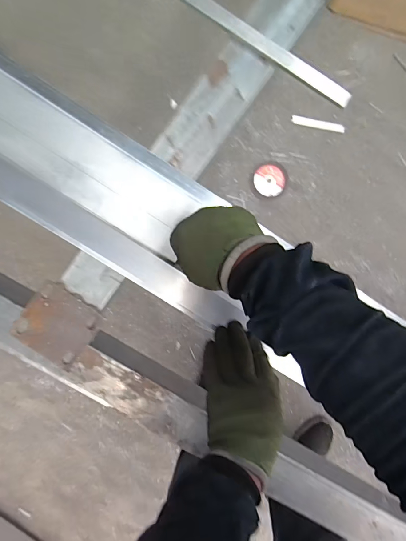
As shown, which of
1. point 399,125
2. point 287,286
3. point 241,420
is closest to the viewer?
point 287,286

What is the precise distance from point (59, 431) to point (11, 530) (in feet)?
1.120

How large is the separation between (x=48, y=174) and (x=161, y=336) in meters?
0.656

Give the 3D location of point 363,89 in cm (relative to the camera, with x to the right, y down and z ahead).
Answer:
(44.7, -50.5, 93.4)

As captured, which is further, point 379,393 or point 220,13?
point 220,13

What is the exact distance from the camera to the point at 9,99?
1.465ft

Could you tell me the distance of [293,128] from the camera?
937 mm

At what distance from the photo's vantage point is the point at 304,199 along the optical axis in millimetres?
972

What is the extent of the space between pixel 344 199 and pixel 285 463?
0.726 meters

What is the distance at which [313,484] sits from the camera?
1.835ft

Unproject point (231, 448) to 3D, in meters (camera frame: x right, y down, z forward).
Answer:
(0.034, 0.209, 0.393)

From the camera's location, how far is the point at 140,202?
47.7 centimetres

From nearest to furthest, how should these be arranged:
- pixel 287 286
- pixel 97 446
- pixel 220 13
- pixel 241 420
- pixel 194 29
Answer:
pixel 287 286 → pixel 241 420 → pixel 220 13 → pixel 194 29 → pixel 97 446

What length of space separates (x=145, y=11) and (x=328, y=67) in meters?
0.509

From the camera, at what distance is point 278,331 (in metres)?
0.286

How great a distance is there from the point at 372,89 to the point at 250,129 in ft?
1.183

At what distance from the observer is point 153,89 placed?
36.91 inches

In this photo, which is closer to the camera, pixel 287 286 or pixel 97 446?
pixel 287 286

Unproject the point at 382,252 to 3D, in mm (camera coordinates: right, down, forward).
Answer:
(534, -54, 998)

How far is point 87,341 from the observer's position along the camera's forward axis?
526 mm

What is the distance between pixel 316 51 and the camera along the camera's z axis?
0.914m

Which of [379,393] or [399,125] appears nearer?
[379,393]

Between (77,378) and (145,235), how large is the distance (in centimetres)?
25.7
